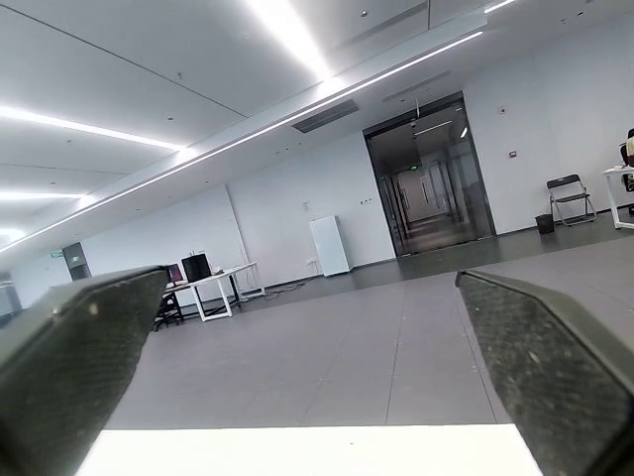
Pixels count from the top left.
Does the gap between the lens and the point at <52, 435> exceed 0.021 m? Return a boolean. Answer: True
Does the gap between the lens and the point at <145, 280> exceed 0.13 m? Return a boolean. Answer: False
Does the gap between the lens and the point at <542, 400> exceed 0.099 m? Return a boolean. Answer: False
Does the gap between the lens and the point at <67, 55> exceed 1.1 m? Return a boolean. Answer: True
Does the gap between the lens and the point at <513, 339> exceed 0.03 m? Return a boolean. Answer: True
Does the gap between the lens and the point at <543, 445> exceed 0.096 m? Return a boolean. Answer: False
